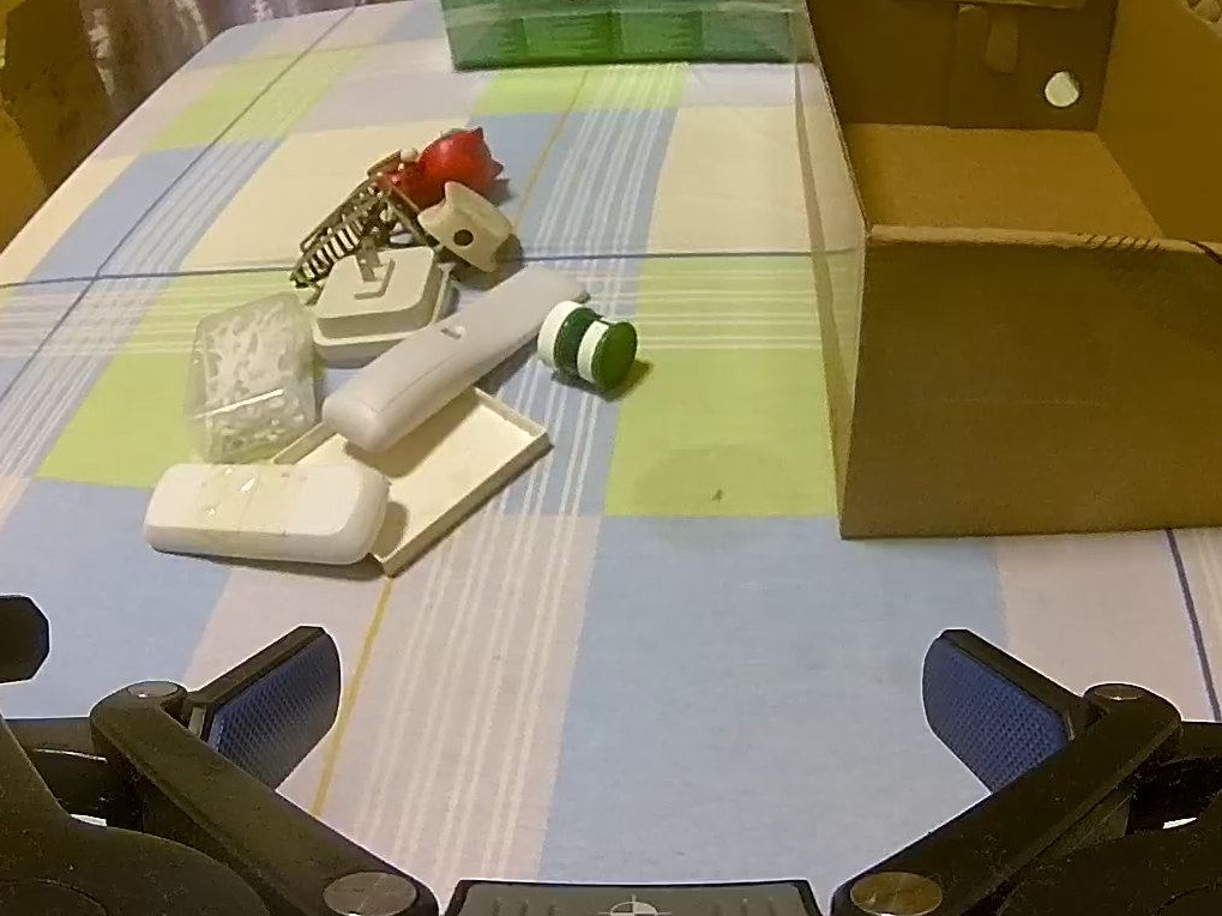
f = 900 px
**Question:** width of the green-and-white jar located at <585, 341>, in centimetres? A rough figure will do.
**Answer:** 4 cm.

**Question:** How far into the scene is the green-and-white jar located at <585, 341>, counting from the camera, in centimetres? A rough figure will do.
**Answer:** 38 cm.

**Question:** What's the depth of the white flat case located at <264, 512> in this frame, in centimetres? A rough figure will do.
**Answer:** 33 cm.

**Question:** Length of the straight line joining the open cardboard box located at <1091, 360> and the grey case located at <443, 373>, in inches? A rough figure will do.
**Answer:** 10 in.

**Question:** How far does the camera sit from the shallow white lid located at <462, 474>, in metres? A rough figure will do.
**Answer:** 0.36 m.

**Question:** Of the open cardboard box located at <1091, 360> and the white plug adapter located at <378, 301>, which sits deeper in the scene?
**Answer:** The white plug adapter.

